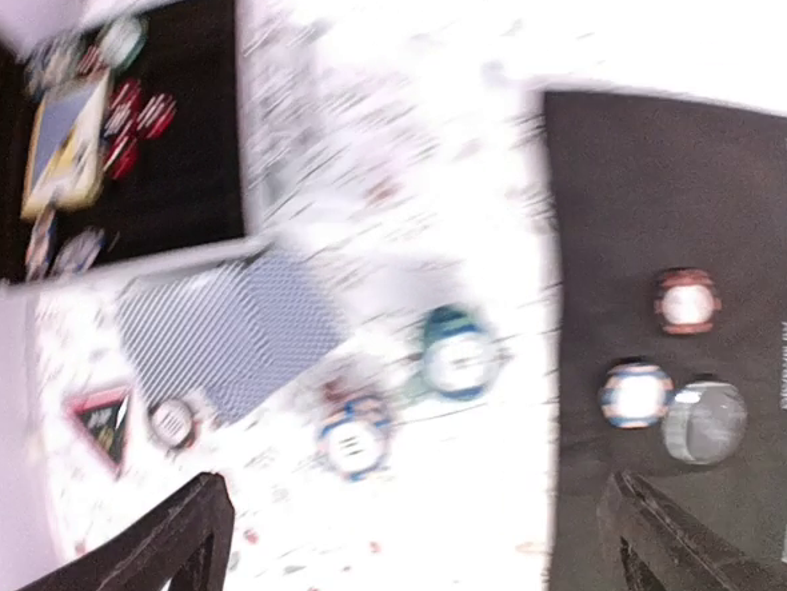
1. Fingertips to the DEALER disc at column 704, row 422, what's the distance?
(A) 10.4 in
(B) 4.8 in
(C) 2.2 in
(A)
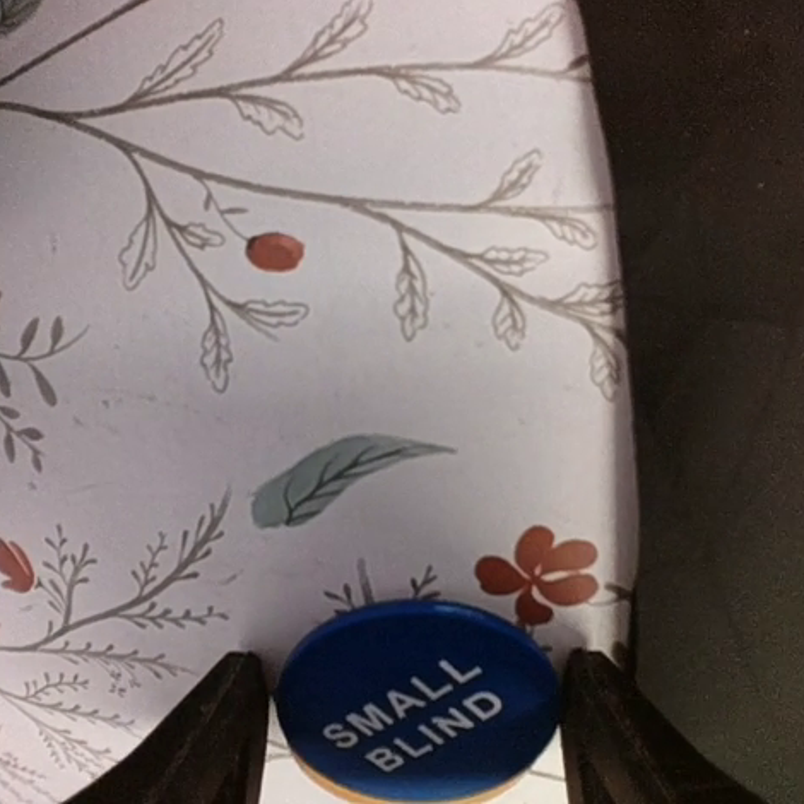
2. Fingertips to the blue SMALL BLIND button at column 409, row 700, what's the distance?
0.3 in.
